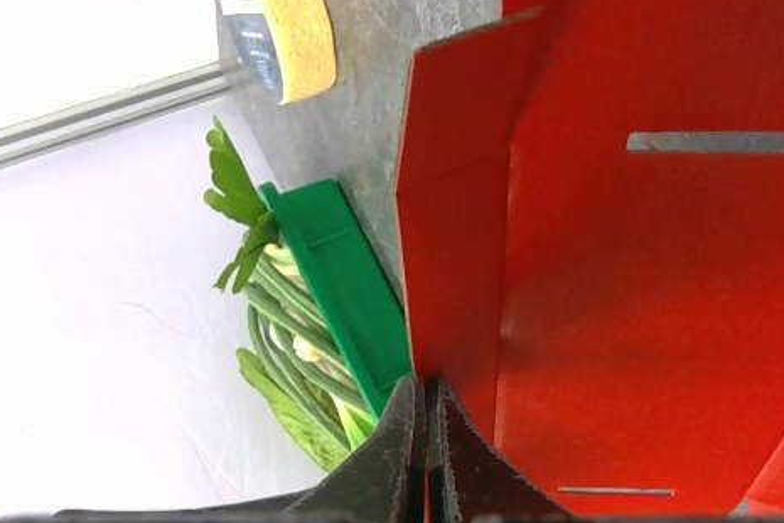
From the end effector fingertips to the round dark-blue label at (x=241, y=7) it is 37.0 cm.
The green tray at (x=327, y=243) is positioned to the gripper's left.
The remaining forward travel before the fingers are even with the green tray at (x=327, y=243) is 29.4 cm.
